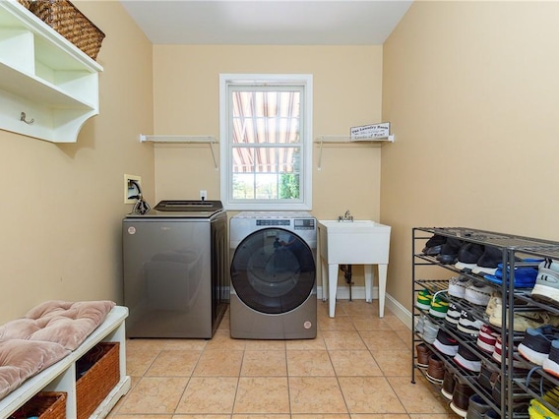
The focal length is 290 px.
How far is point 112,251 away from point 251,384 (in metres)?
1.31

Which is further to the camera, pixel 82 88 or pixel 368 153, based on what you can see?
pixel 368 153

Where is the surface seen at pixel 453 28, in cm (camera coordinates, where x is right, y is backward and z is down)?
(105, -177, -110)

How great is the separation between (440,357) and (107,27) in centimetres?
283

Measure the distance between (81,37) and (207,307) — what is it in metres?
1.72

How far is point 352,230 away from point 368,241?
163mm

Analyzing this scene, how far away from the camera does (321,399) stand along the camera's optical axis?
149 cm

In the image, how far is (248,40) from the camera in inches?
110

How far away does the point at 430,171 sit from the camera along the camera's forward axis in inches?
79.3

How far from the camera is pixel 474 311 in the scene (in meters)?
1.16

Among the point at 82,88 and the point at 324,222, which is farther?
the point at 324,222

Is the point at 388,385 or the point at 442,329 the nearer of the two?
the point at 442,329

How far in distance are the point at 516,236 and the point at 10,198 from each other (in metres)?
2.16

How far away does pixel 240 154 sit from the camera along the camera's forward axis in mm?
3056

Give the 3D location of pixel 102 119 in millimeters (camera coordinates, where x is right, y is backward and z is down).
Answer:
(-1182, -1944, -603)

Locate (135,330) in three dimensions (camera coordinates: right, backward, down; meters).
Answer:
(-1.04, -2.09, 0.88)

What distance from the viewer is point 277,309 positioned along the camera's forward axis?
208cm

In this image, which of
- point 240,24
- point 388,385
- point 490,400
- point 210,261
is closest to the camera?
point 490,400

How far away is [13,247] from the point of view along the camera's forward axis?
1.26 m

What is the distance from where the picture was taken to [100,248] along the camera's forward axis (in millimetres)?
1931

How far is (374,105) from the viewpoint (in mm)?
2944

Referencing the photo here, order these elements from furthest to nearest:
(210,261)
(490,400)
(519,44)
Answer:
(210,261) → (519,44) → (490,400)

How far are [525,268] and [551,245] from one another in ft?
0.48
